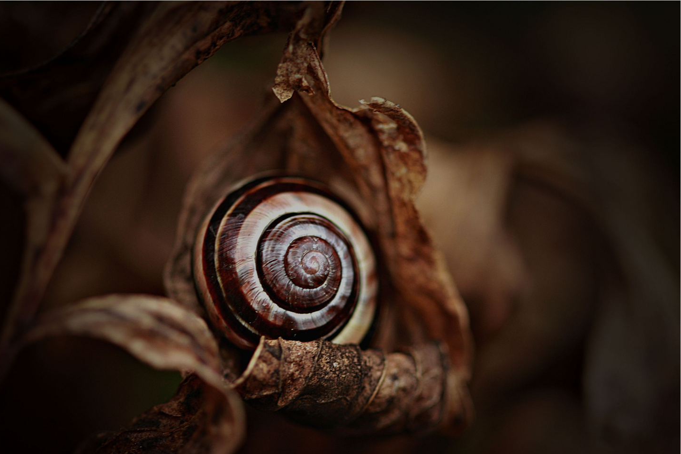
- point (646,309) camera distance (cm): 7
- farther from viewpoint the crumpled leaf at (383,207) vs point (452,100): point (452,100)
